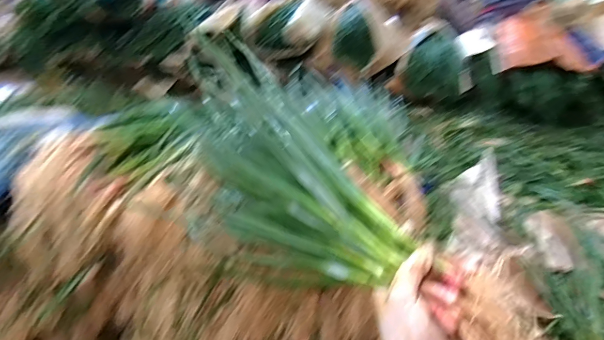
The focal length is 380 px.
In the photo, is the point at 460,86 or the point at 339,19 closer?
the point at 460,86

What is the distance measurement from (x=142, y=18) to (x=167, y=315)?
7.030 feet

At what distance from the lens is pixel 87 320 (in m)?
0.878

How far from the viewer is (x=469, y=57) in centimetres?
187.3

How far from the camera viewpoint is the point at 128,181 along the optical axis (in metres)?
0.767

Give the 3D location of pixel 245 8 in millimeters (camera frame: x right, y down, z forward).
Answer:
(-335, -979, 2267)

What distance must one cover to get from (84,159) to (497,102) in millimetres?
1649

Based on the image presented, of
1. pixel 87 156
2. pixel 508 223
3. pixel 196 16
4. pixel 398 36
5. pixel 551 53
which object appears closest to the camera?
pixel 87 156

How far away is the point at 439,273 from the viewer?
1.217 feet

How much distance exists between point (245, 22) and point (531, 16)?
4.915 feet

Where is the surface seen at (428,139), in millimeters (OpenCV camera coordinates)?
(527, -127, 1522)

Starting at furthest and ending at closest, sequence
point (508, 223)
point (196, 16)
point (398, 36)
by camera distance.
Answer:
point (196, 16)
point (398, 36)
point (508, 223)

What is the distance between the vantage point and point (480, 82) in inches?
66.99

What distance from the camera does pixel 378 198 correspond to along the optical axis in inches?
25.18

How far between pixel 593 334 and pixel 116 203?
2.921 feet

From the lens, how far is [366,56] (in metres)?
2.019

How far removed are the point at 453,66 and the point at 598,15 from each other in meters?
0.815

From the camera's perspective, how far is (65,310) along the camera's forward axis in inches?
33.96

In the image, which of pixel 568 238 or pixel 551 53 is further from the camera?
pixel 551 53

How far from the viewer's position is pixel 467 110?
175.9 centimetres

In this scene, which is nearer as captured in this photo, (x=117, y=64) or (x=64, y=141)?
(x=64, y=141)

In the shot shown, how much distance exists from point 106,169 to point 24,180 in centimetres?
16.5

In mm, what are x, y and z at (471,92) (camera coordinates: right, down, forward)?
(821, -374, 1734)
